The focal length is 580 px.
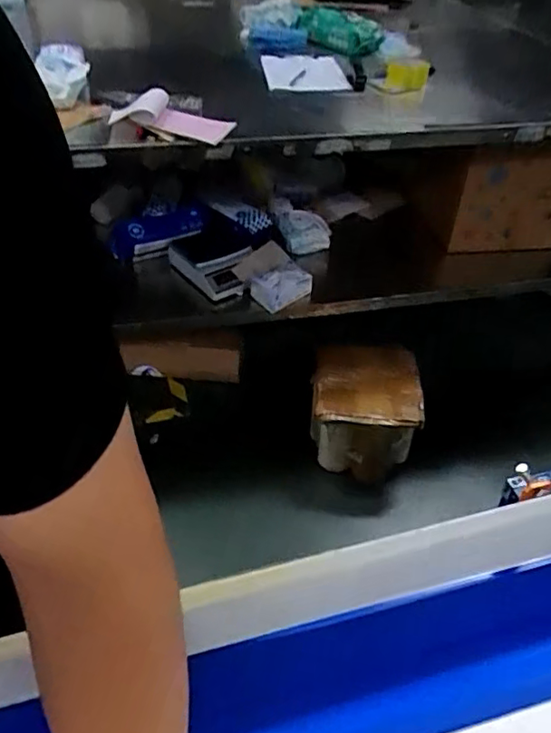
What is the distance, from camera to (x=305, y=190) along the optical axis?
65.66 inches

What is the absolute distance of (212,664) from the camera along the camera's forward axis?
18.68 inches

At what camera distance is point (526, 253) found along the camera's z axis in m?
1.626

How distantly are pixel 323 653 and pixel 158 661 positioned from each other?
0.219 metres

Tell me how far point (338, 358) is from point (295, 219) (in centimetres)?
39.5

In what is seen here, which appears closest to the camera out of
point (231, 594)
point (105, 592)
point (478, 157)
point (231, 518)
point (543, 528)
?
point (105, 592)

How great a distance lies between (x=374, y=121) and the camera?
1117mm

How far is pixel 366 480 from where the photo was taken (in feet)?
5.086

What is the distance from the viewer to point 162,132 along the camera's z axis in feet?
3.584

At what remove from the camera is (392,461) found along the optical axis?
59.25 inches

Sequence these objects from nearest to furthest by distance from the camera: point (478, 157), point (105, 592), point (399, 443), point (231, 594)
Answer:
point (105, 592) < point (231, 594) < point (478, 157) < point (399, 443)

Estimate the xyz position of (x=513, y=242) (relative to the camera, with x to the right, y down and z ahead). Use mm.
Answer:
(652, -339, 1601)

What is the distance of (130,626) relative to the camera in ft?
1.015

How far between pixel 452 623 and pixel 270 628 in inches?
6.38

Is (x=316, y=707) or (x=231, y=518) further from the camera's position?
(x=231, y=518)

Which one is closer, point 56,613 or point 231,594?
point 56,613

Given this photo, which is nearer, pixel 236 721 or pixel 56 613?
pixel 56 613

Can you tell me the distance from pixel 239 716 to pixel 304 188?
4.786 ft

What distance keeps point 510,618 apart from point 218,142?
91.4 centimetres

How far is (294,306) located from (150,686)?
3.829 ft

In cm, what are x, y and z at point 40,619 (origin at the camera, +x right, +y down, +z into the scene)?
(-12.6, 13.6, 31.4)

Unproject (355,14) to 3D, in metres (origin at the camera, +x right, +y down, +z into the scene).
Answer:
(0.163, -0.717, 1.186)

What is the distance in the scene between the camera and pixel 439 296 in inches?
58.69
